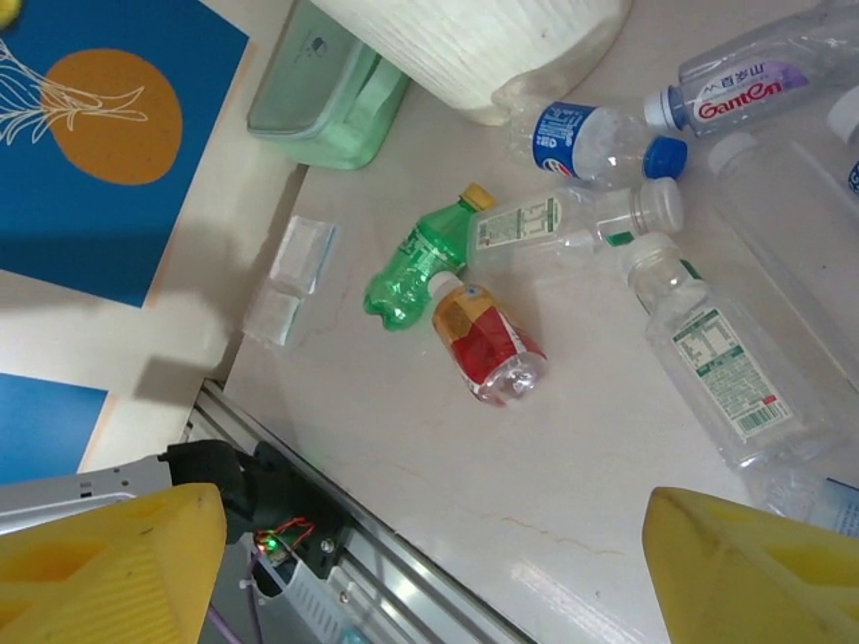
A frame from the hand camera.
- pre-approach TCP alignment for the blue cap at (x=666, y=154): Right: 16.8 centimetres, up: 1.0 centimetres
- sideways offset of the blue label at (x=559, y=126) from fingertips: Right: 9.9 centimetres
- gripper advance to level with the blue label at (x=559, y=126): 37.3 centimetres
- the yellow cap at (x=475, y=195) offset from gripper (L/R): Right: 3.9 centimetres
- forward gripper travel left to the blue cap at (x=666, y=154): 32.3 centimetres
